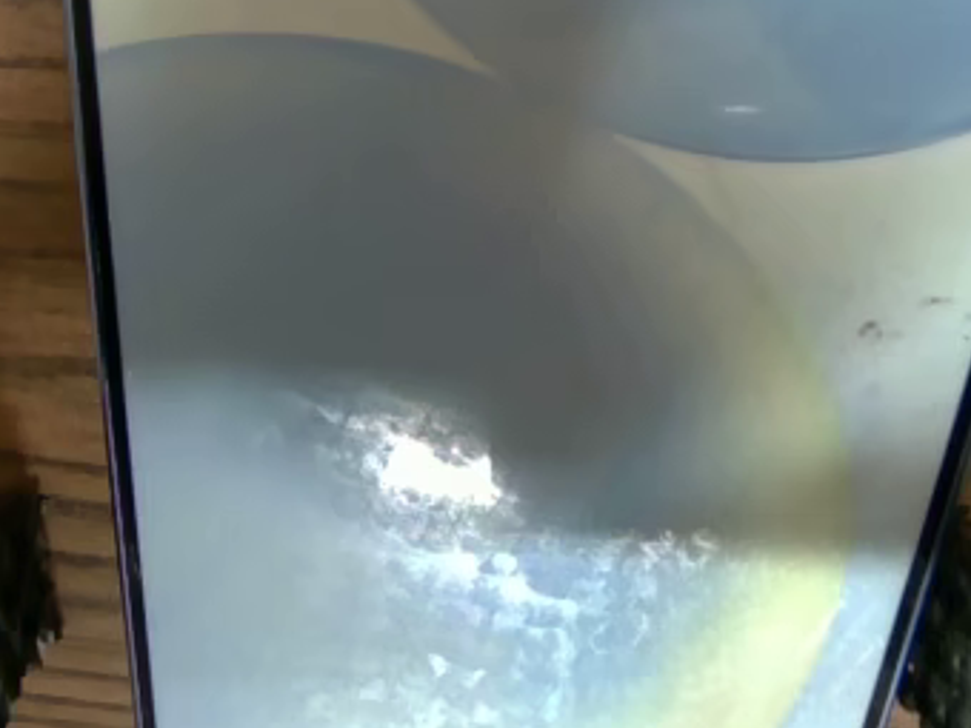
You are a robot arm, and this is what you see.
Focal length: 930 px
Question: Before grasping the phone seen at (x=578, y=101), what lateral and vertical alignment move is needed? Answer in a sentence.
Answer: Centering the claw on the phone means moving it 0.009 meters right and 0.049 meters up.

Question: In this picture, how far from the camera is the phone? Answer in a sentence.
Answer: From the viewpoint of this photo, the phone is 0.073 meters away.

